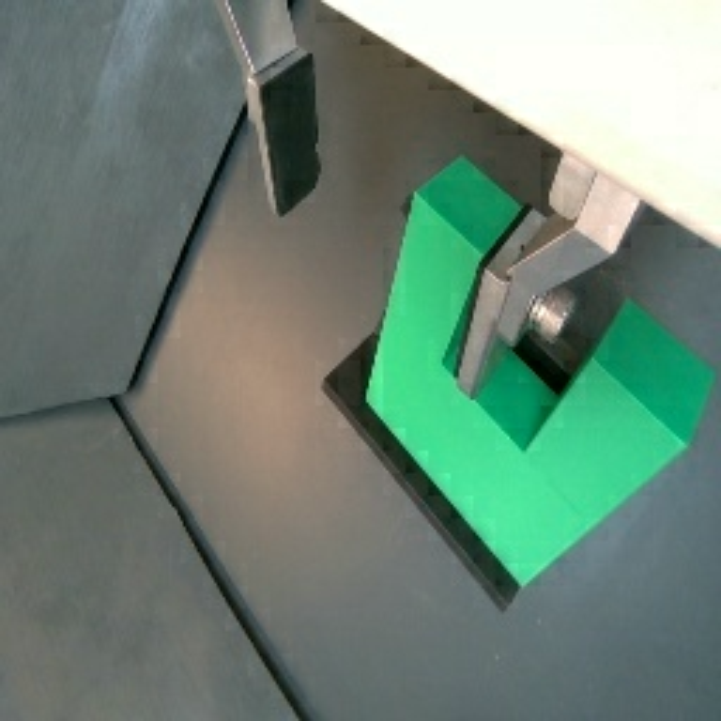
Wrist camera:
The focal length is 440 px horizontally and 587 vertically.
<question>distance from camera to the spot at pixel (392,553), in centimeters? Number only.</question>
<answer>25.7</answer>
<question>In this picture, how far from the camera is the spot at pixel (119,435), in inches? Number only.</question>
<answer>13.6</answer>
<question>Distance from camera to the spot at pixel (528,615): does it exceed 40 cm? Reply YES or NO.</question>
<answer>NO</answer>
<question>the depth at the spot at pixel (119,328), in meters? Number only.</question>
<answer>0.327</answer>
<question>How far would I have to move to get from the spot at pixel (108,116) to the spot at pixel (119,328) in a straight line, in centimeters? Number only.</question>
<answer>11.1</answer>
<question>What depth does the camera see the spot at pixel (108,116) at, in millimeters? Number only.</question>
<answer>281</answer>
